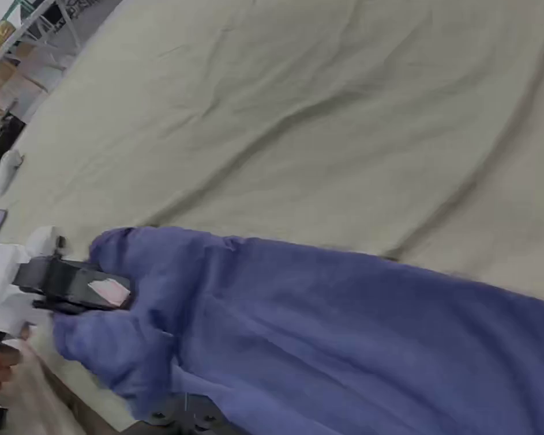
Query: Distance of point 376,76 from camera < 42 cm? True or false?
Result: true
Query: Of point 88,18 and point 49,309, which is a longer way from the camera? Answer in a sentence.
Result: I think point 88,18.
Query: Estimate how far from the lens point 180,40 is. No need to be exact. Answer in a sentence.
Result: Its depth is about 59 cm.
